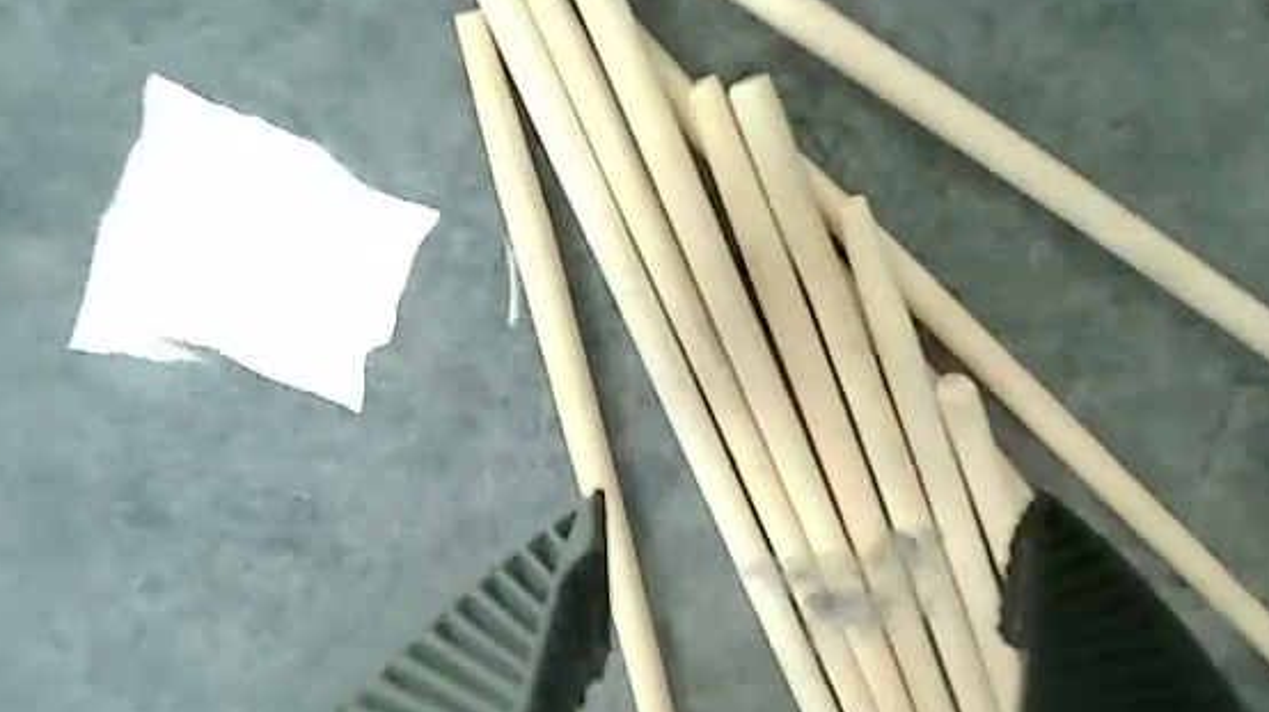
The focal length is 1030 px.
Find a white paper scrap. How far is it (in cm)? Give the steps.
Location: (250, 243)
Opposite edges: (108, 210), (397, 304)
Span in pixels = √((397 − 108)² + (304 − 210)²) = 304 px
Actual span ≈ 3.7 cm
Distance from the camera = focal length × actual span ÷ span in pixels = 1030 × 3.7 ÷ 304 = 12.5 cm
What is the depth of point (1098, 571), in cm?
10.9
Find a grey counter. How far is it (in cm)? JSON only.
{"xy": [195, 564], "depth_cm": 15.9}
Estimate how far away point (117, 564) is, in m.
0.160
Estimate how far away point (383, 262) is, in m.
0.133
